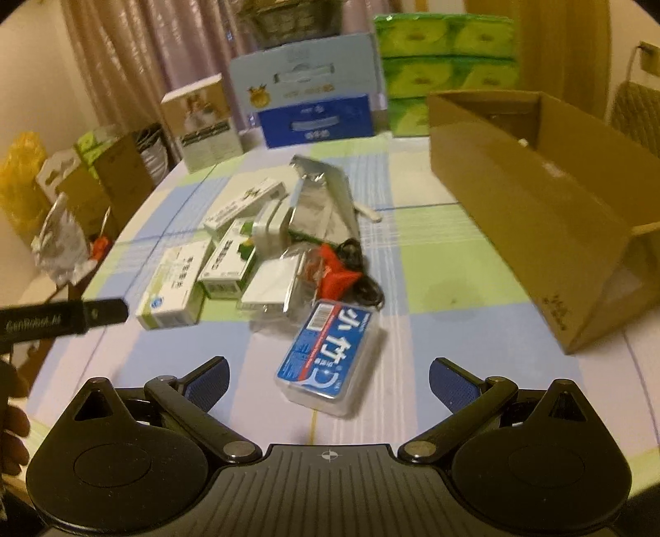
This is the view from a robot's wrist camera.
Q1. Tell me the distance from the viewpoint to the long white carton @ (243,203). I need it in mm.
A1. 404 mm

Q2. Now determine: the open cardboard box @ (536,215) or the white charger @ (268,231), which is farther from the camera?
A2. the white charger

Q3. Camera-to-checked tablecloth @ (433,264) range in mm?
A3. 300 mm

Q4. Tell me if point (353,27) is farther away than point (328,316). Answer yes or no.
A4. yes

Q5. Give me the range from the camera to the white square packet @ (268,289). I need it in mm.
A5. 264 mm

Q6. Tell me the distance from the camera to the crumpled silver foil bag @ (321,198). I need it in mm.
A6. 329 mm

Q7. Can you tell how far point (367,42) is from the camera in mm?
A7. 411 mm

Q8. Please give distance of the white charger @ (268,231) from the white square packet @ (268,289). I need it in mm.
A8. 64 mm

